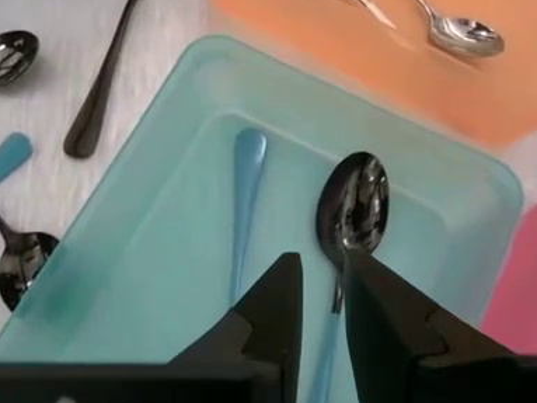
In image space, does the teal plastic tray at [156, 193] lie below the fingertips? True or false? False.
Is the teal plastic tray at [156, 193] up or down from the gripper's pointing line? Go down.
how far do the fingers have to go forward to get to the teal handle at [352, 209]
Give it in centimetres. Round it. I'd say 14 centimetres.
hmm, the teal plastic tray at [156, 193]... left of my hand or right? Left.
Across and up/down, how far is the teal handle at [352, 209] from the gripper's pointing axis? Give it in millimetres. Shift 33 millimetres to the right and 42 millimetres down.
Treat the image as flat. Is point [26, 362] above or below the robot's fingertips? In the image, point [26, 362] is below the robot's fingertips.
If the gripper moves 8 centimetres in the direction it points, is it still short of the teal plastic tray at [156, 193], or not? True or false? true
